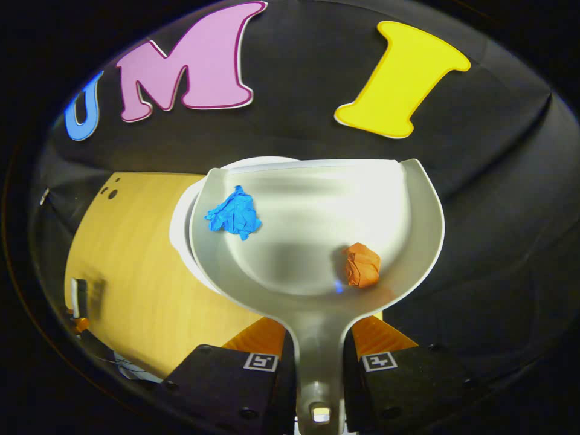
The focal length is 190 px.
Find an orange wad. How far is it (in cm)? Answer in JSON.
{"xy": [362, 264], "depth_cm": 14.4}
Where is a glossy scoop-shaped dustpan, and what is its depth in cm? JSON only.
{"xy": [413, 241], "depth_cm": 14.9}
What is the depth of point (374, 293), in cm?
13.1
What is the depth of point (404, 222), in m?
0.163
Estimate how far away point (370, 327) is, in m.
0.101
